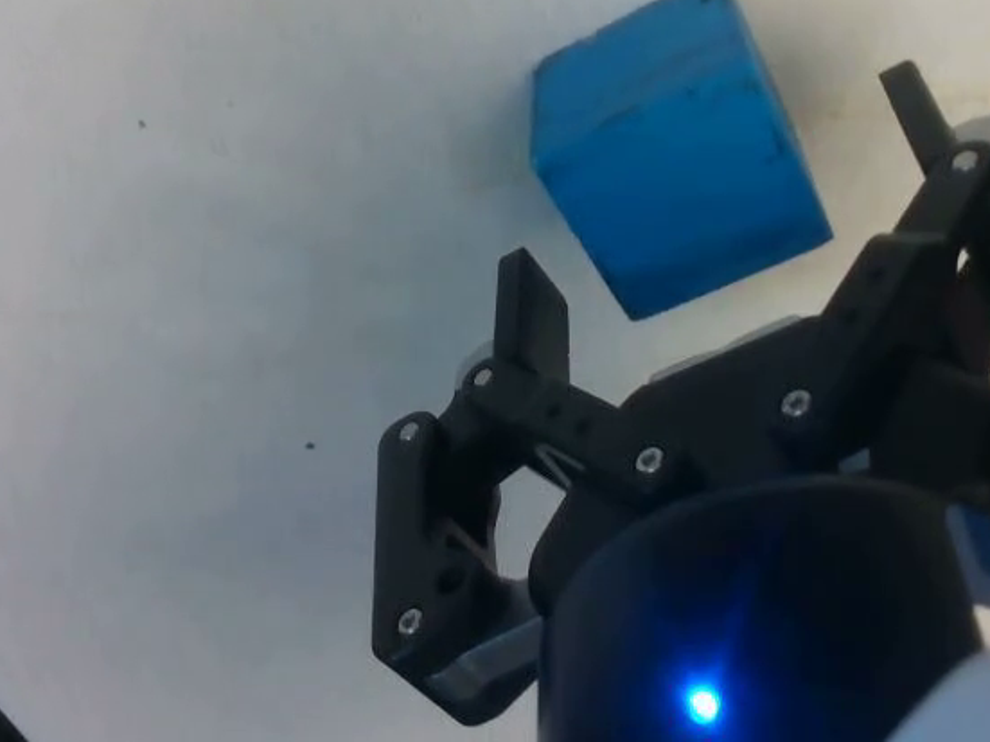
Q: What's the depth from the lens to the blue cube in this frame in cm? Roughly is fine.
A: About 22 cm.
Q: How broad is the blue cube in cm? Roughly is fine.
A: About 5 cm, judging by the image.
